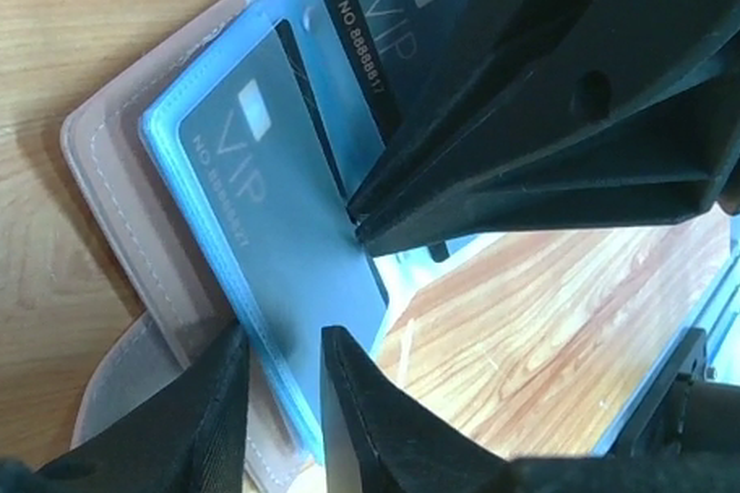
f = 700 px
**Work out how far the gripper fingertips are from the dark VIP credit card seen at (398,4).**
Roughly 8.6 cm.

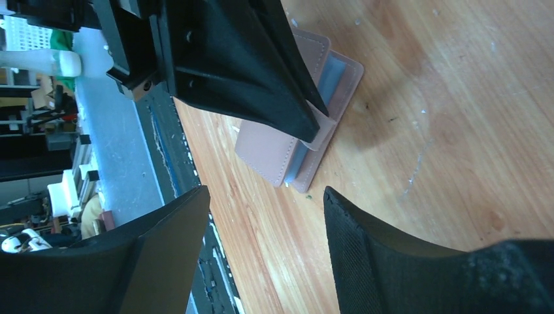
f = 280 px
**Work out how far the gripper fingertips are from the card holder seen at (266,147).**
Roughly 7.3 cm.

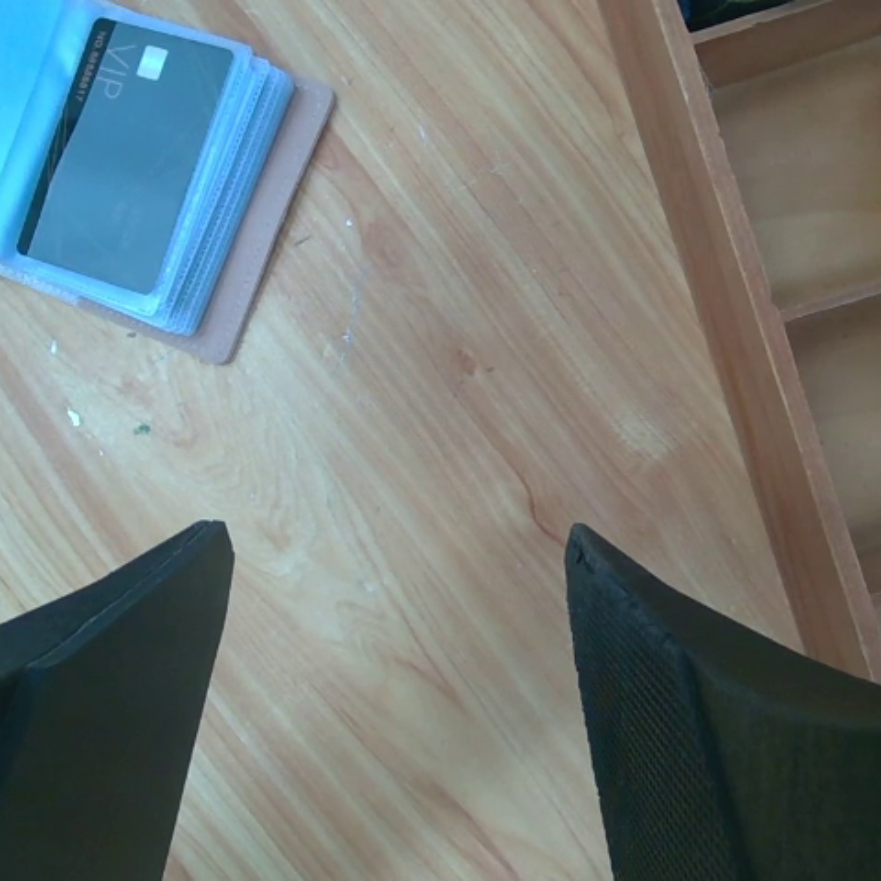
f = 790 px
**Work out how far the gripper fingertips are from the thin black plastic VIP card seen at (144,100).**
Roughly 19.2 cm.

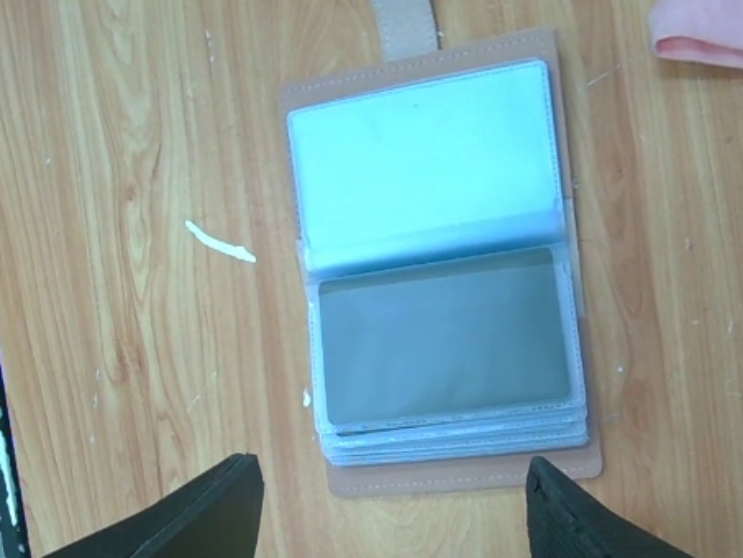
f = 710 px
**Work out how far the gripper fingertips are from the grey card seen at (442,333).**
Roughly 10.7 cm.

